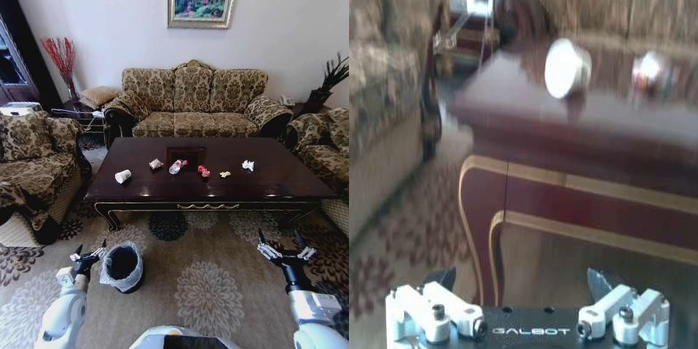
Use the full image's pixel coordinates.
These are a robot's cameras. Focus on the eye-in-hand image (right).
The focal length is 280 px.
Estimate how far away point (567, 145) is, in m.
0.506
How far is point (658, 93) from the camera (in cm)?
69.1
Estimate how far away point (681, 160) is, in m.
0.470
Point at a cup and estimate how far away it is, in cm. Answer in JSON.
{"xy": [566, 67], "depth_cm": 59.3}
